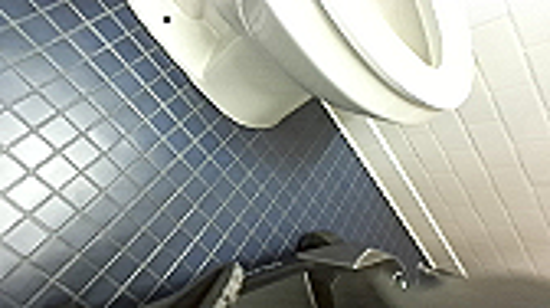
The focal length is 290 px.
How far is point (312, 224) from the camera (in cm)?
85.4
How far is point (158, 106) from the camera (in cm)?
64.3
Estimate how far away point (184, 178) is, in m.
0.66
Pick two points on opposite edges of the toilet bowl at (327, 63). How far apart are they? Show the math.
True size ~ 57.3 cm
Edges: (178, 63), (469, 63)
Size in the image = 469 - 178 = 291 px
